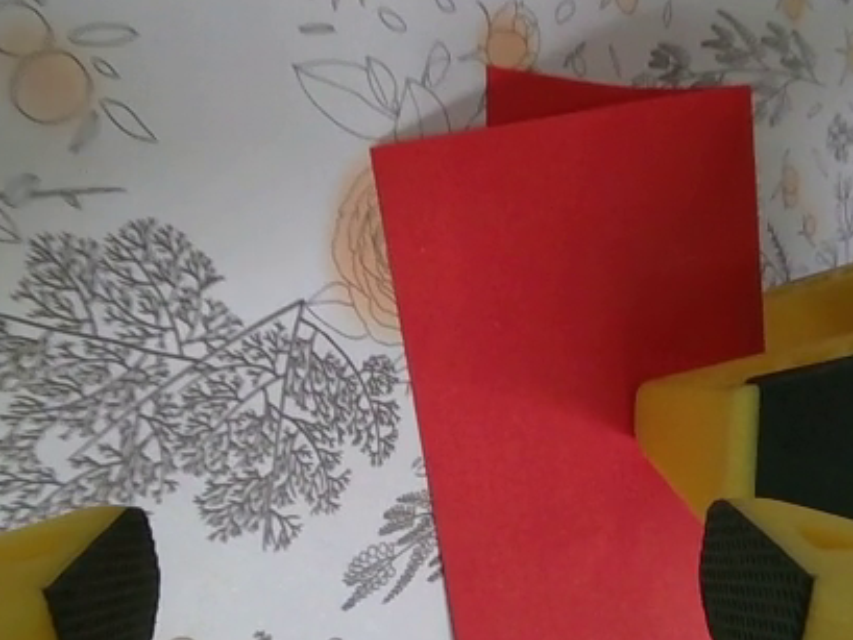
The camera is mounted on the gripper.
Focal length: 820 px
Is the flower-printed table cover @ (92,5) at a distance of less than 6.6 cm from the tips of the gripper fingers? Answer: no
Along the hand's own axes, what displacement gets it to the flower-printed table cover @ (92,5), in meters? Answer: left 0.055 m; up 0.048 m; forward 0.069 m
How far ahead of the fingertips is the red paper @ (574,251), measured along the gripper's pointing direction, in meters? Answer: 0.099 m
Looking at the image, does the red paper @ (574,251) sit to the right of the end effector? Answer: yes
